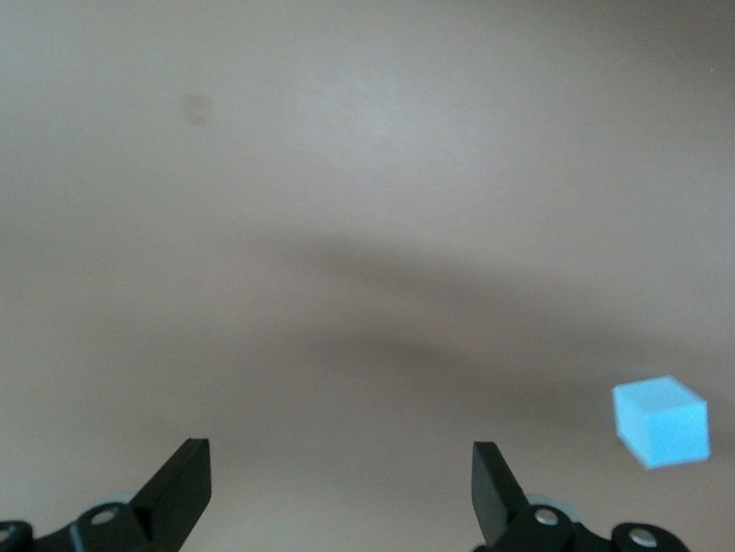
What depth would a depth sensor at the camera report for the spot at column 698, row 108? -> About 41.8 cm.
What depth does the camera see the spot at column 206, row 326 at? -> About 49.8 cm.
Report the depth value at the spot at column 296, row 125. -> About 44.2 cm.
